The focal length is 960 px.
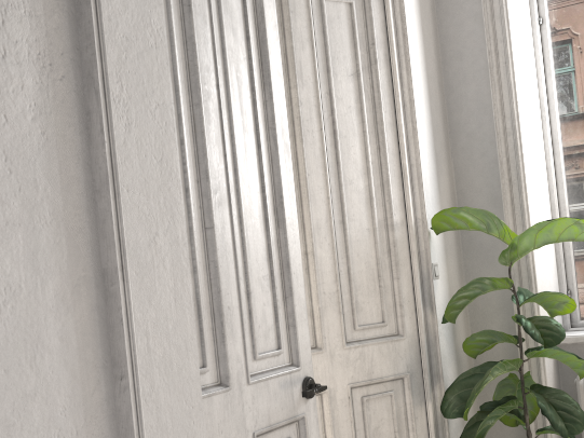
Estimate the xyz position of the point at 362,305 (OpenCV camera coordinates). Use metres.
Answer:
(0.31, 0.39, 4.28)

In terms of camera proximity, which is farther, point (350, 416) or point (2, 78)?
point (350, 416)

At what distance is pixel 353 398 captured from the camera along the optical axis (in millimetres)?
4189

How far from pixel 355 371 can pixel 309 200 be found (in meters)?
0.78

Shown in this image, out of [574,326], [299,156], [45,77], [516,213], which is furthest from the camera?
[574,326]

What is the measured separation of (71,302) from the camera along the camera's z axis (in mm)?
2326

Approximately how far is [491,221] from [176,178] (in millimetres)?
2148

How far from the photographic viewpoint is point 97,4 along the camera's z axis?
8.40ft

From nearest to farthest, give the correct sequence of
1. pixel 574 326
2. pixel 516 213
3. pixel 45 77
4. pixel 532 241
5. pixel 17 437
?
pixel 17 437 < pixel 45 77 < pixel 532 241 < pixel 516 213 < pixel 574 326

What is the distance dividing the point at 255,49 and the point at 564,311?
7.25ft

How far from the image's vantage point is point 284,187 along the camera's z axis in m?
3.47

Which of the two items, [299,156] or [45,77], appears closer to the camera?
[45,77]

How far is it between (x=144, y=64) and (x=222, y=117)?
1.47ft

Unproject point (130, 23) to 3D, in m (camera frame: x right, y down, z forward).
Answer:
(-0.46, -0.55, 2.70)

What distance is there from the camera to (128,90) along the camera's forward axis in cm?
266

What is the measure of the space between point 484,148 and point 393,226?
91 cm

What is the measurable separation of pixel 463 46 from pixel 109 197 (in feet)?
10.2

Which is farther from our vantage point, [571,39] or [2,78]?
[571,39]

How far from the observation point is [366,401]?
4.24 meters

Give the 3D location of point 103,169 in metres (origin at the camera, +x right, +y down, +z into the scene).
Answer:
(-0.49, -0.13, 2.45)

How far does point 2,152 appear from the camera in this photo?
2.18m

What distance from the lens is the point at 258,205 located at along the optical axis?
10.9 feet

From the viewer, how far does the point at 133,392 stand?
249 cm
